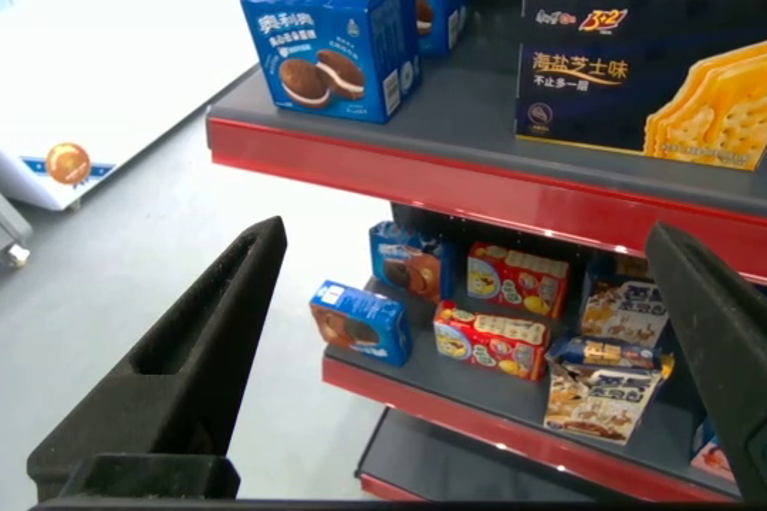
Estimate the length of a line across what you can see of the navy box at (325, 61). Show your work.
Actual size: about 12.3 cm
Endpoints: (260, 61), (418, 61)
Size in the image = 418 - 260 = 158 px
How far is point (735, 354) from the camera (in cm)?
9.1
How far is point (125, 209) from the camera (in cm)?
158.4
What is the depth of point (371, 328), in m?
0.61
